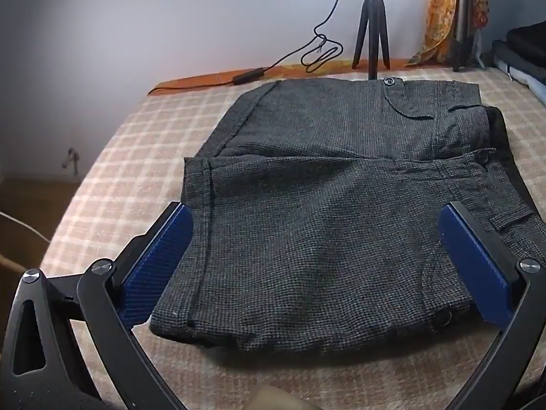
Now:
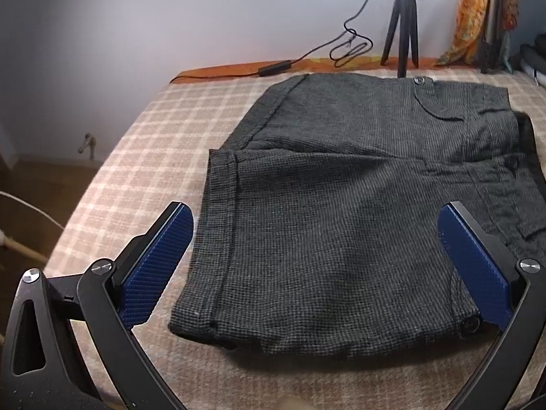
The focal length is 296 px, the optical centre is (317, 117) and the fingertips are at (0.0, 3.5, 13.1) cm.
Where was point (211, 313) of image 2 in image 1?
[189, 313]
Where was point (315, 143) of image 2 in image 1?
[286, 147]
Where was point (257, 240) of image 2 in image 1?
[232, 243]
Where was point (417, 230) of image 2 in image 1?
[386, 228]
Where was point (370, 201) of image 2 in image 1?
[340, 201]
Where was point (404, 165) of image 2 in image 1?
[373, 165]
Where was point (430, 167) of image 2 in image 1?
[399, 165]
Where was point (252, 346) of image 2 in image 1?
[228, 344]
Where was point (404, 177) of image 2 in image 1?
[373, 176]
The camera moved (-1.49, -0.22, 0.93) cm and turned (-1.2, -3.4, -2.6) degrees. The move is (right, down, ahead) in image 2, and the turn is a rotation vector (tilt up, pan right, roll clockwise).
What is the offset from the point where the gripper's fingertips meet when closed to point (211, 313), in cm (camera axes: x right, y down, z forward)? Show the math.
Same point in image 1: (189, 313)
Lens distortion: too large to triangulate
Estimated depth ~ 16.1 cm
Right of the camera ~ -7.3 cm
Down from the camera ~ 13.5 cm
Offset = (right, down, depth) - fingertips = (-7.3, 13.5, 16.1) - (0.0, 3.5, 13.1) = (-7.3, 10.0, 3.0) cm
If I closed now, would that point be between the fingertips? no
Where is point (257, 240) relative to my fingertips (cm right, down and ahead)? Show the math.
Same point in image 1: (232, 243)
Lens distortion: too large to triangulate
Estimated depth ~ 24.3 cm
Right of the camera ~ -5.3 cm
Down from the camera ~ 11.0 cm
Offset = (right, down, depth) - fingertips = (-5.3, 11.0, 24.3) - (0.0, 3.5, 13.1) = (-5.3, 7.5, 11.2) cm
If I closed now, would that point be between the fingertips? no
